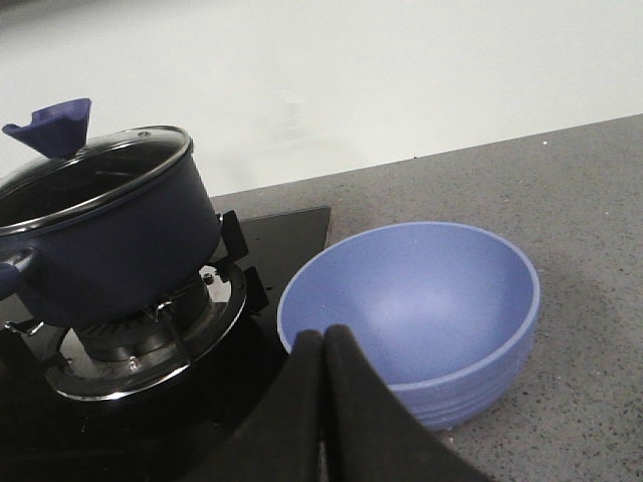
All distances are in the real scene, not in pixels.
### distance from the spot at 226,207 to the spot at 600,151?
0.436 m

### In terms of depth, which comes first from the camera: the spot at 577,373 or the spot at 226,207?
the spot at 577,373

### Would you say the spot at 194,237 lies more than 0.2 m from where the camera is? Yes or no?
yes

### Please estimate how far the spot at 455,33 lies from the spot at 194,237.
0.389 m

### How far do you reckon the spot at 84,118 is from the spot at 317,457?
0.373 m

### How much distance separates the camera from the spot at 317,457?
0.068 m

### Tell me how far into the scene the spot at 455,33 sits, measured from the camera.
0.563 m

